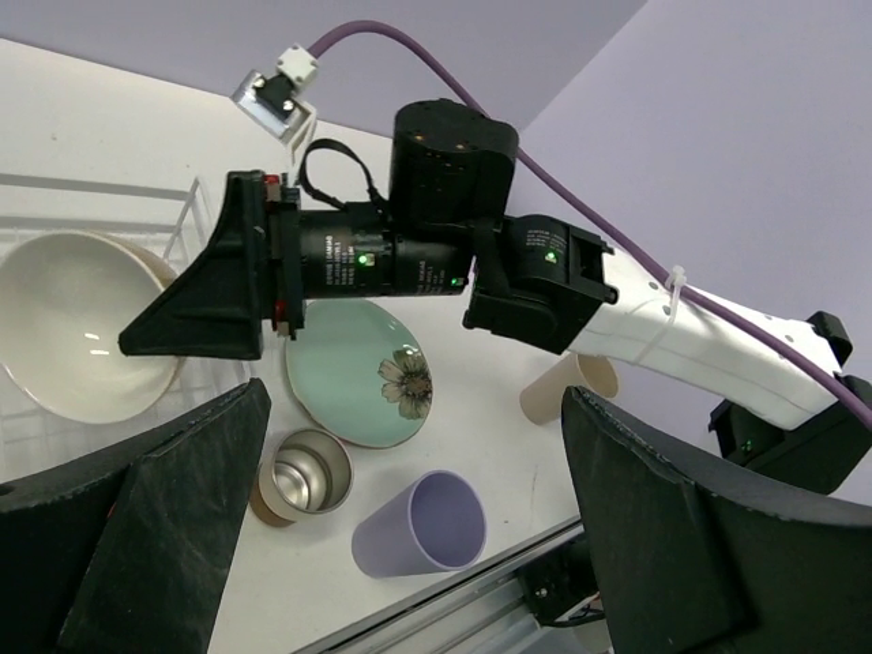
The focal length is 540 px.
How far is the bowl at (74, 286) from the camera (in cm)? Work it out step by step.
Actual span ≈ 11.4 cm
Edges: (89, 233), (89, 423)
Span in pixels = 423 - 233 = 190 px
Distance = focal length × actual span / span in pixels = 540 × 11.4 / 190 = 32.4 cm
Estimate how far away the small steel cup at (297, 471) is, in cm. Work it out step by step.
Actual span ≈ 7.9 cm
Edges: (287, 438), (311, 515)
Span in pixels = √((311 - 287)² + (515 - 438)²) = 81 px
Distance = focal length × actual span / span in pixels = 540 × 7.9 / 81 = 52.7 cm
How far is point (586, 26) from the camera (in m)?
0.89
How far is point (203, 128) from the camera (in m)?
0.70
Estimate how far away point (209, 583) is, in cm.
11.3
